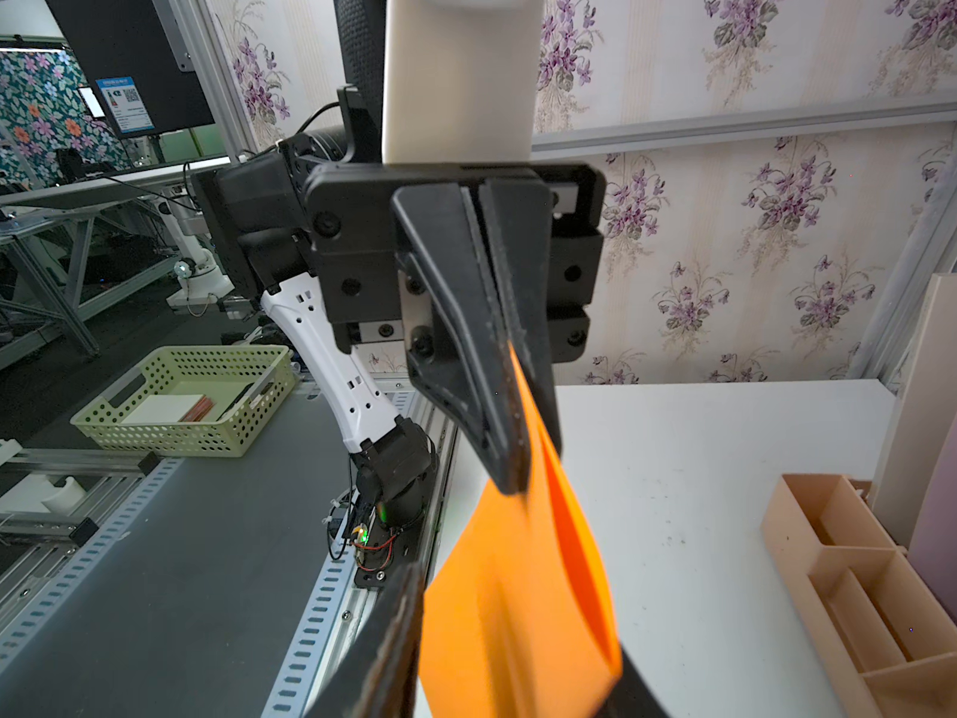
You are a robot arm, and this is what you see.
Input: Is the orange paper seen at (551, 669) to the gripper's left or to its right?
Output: Right
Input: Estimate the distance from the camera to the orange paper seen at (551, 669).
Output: About 0.067 metres
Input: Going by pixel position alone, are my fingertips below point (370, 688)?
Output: No
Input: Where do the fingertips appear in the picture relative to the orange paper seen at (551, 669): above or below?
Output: Above
